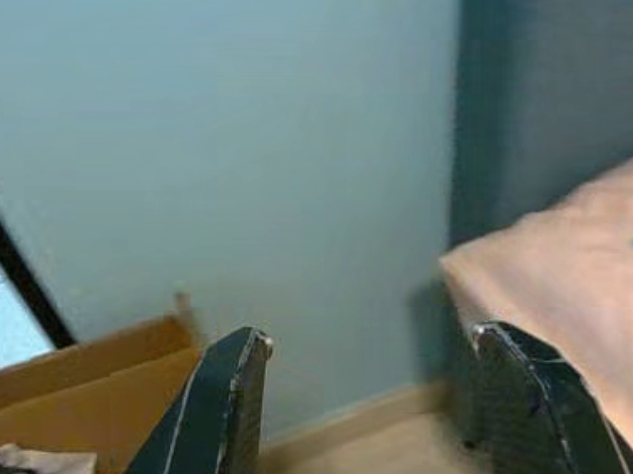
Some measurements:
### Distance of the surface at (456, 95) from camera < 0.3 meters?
Nope.

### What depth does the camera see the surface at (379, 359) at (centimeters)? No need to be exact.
89 centimeters.

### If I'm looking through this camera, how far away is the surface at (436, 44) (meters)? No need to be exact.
0.59 meters.

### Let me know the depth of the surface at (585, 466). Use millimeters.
73 millimeters.

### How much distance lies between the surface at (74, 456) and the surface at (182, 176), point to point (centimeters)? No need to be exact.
36 centimeters.

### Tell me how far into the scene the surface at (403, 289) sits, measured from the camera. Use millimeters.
806 millimeters.

